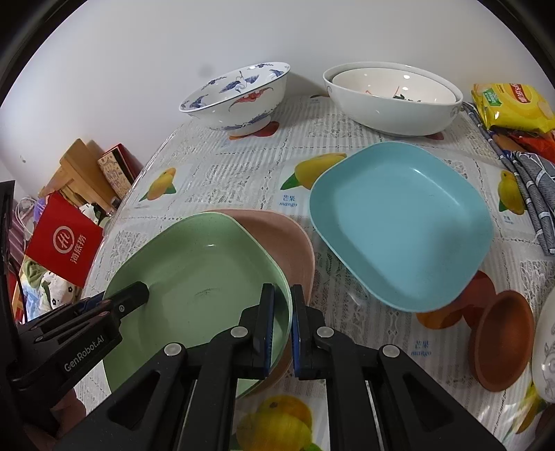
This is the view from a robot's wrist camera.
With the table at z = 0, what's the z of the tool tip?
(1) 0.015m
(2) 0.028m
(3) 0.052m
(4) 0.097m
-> 2
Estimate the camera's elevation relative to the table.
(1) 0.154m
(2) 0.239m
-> 1
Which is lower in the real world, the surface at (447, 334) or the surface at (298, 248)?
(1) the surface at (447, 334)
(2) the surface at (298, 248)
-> 1
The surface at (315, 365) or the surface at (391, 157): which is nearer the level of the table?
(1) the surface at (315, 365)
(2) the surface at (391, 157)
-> 2
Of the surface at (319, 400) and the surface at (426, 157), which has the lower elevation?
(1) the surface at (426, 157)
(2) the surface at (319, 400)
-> 2
